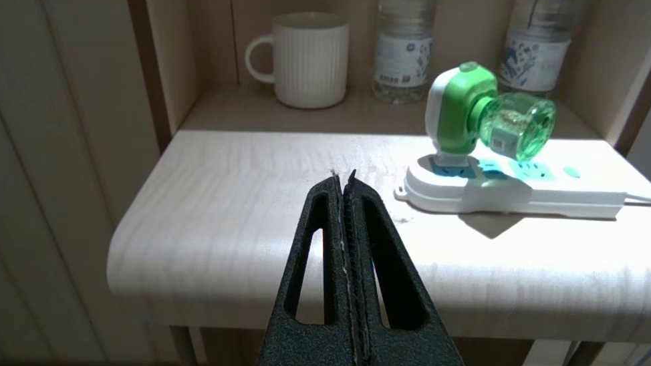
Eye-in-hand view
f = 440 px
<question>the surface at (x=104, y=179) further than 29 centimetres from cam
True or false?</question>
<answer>True.</answer>
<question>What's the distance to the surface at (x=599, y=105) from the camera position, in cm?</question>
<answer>Roughly 48.4 centimetres.</answer>
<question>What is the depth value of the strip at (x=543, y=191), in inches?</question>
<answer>Roughly 13.5 inches.</answer>
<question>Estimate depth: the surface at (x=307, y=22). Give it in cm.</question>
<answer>Roughly 52.3 centimetres.</answer>
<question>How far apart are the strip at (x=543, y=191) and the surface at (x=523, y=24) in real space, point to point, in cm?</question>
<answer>Roughly 24.3 centimetres.</answer>
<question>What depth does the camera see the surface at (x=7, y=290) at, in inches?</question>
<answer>Roughly 30.3 inches.</answer>
